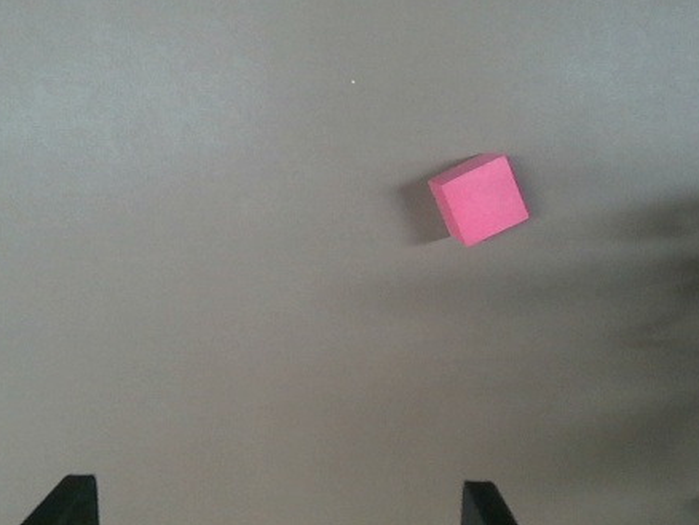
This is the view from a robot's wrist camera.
How far is pixel (15, 446) from pixel (332, 356), in millimetres?

343 millimetres.

Range to pixel (171, 482), in millimetres?

632 millimetres.

What depth does the camera see pixel (138, 340) at, in millimetres?

600 millimetres.

What is the true 3D distance from pixel (171, 482) to pixel (138, 340), in millimetres?

159 millimetres.

Distance of pixel (505, 288) from the lens, in millimetres?

611 millimetres.

